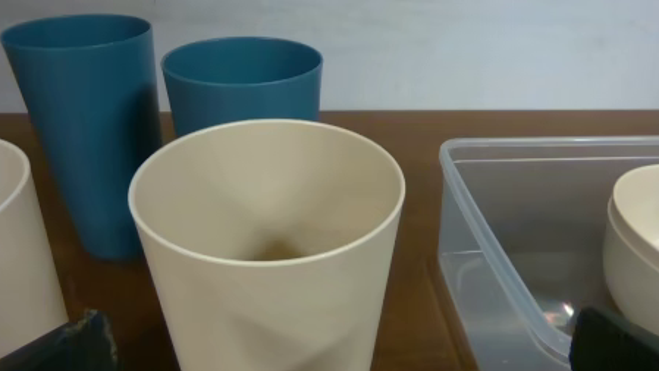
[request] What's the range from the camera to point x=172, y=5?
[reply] Point x=172, y=5 sits about 56.4 centimeters away.
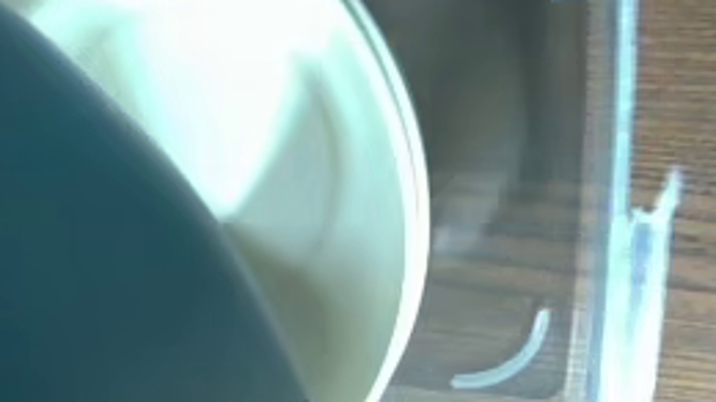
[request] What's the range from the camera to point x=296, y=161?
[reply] Point x=296, y=161 sits about 26.0 centimeters away.
